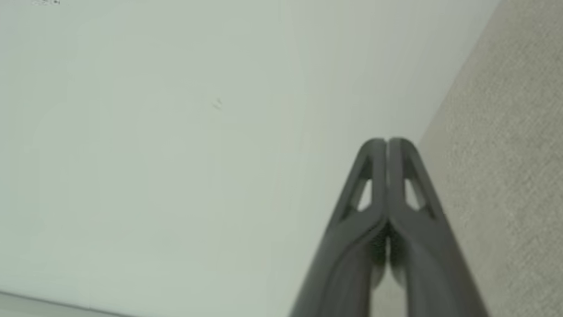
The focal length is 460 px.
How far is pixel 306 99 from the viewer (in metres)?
0.70

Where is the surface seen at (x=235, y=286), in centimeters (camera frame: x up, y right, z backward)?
(-27.1, -9.4, -103.0)

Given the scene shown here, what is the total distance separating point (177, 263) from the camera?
1.00m

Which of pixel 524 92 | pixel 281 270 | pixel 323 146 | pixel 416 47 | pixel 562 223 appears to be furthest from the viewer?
pixel 281 270

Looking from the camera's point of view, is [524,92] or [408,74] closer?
[524,92]

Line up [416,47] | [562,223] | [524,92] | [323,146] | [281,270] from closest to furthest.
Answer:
[562,223] → [524,92] → [416,47] → [323,146] → [281,270]

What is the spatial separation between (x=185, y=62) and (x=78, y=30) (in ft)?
0.50

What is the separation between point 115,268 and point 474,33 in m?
0.86

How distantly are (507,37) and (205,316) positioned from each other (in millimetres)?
980

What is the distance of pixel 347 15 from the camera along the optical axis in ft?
1.97

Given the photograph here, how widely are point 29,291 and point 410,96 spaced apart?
95.5 centimetres

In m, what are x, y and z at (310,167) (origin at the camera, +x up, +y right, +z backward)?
(-0.013, 0.051, -0.781)

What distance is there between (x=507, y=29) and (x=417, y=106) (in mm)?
345

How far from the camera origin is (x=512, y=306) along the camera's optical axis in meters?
0.22

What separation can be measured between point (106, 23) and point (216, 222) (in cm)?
40.3

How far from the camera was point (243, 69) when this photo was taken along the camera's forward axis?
2.255 feet

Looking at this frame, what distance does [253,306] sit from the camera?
1.07 m

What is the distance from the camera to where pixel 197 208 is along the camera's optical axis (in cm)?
89.3

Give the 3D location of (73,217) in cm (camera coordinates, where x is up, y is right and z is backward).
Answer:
(-10.7, -38.7, -96.1)

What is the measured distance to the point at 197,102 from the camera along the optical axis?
74.1cm

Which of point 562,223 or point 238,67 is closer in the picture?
point 562,223

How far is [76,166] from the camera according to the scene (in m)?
0.88

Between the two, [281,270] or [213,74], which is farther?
[281,270]
